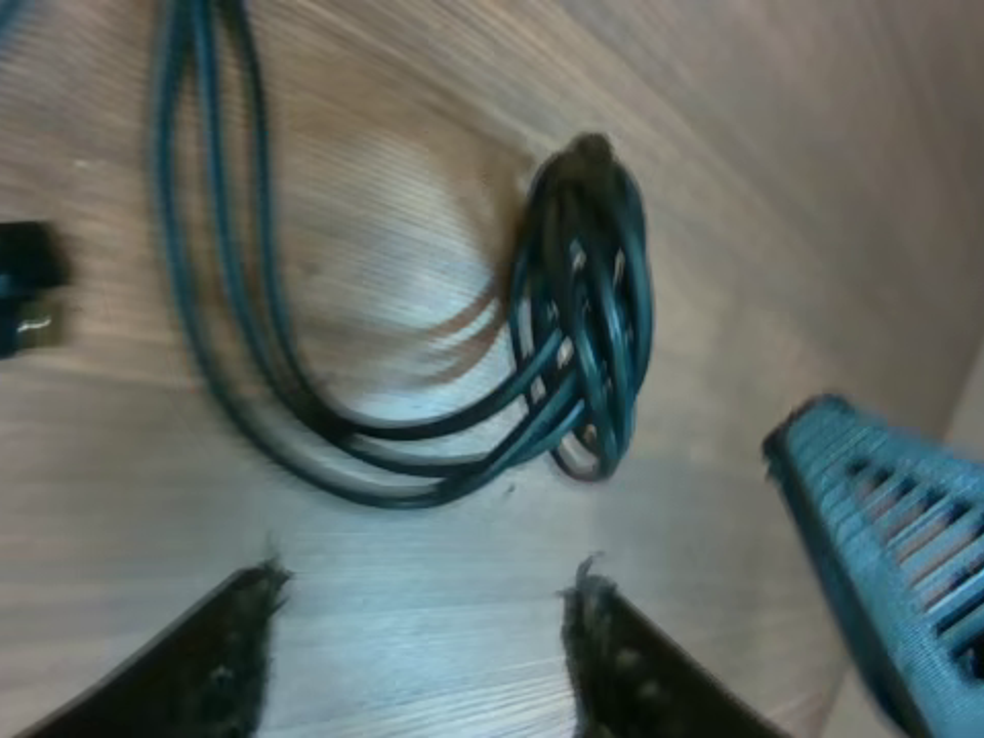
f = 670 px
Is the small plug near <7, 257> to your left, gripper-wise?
Yep
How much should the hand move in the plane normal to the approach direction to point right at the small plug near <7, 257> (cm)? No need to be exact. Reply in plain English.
To line the gripper up with the small plug near <7, 257> in its own frame, it should move 9 cm to the left and 3 cm up.
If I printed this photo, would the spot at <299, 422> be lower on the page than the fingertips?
Nope.
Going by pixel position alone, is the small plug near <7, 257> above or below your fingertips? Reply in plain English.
The small plug near <7, 257> appears above the fingertips in the image.
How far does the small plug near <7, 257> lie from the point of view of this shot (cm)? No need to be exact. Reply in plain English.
The small plug near <7, 257> has a depth from the camera of 14 cm.
